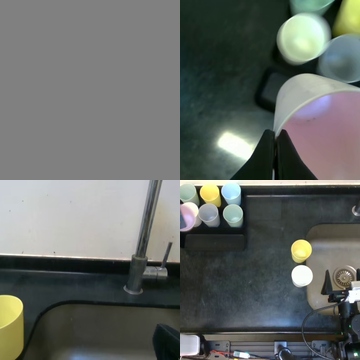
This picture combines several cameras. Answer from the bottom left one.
For alignment with the chrome tap near 145,235, the direction of travel is right.
Along where the gripper points, the separation between its tips and the chrome tap near 145,235 is 29.7 cm.
